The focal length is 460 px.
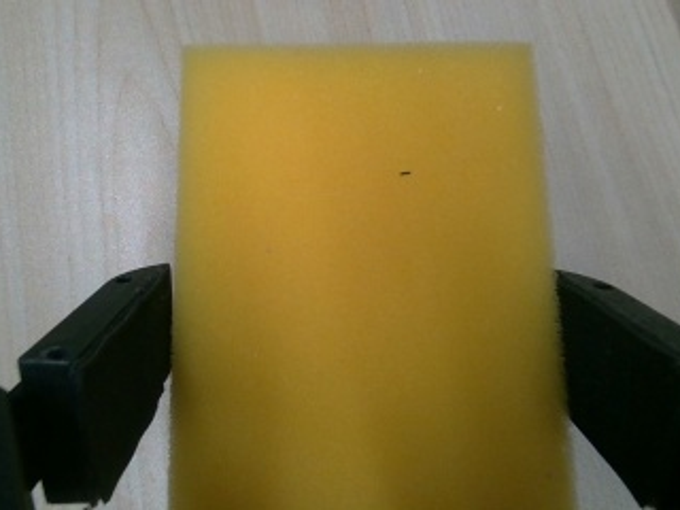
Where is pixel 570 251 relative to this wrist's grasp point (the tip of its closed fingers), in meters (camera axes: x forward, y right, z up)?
(0.010, 0.058, 0.009)

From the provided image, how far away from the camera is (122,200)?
11.6cm

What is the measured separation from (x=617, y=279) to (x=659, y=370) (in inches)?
2.45

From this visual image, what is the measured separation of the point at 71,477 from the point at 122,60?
10.6 cm

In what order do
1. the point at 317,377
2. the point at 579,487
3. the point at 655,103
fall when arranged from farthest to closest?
the point at 655,103
the point at 579,487
the point at 317,377

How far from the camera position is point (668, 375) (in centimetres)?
6.5

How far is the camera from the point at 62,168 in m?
0.116

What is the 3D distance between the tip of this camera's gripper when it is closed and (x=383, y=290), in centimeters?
3.9

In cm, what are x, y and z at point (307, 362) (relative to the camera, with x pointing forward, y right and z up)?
(7.2, -0.5, -1.7)

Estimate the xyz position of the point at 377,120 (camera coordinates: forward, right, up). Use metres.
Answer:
(0.077, 0.006, 0.022)

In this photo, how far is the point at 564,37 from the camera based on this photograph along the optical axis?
132 millimetres

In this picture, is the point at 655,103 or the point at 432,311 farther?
the point at 655,103

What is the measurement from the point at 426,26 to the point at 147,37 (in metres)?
0.077

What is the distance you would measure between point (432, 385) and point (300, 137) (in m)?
0.045

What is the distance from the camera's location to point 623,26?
133mm

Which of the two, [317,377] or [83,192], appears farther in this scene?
[83,192]

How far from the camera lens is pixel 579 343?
0.266ft

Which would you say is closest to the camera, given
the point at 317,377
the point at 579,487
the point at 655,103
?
the point at 317,377

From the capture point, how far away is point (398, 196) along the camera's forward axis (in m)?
0.075

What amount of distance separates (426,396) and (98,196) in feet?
0.313

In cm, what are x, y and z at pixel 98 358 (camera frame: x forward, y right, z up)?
(6.3, -3.5, -1.5)

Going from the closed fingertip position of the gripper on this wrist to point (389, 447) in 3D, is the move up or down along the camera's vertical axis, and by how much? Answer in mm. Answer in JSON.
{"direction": "down", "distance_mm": 21}

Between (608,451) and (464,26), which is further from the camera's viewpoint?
(464,26)

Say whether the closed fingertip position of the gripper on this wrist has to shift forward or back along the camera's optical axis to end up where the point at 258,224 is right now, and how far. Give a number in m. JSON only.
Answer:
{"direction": "back", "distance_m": 0.038}

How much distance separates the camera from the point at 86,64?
0.121 metres

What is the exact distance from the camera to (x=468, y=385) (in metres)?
0.074
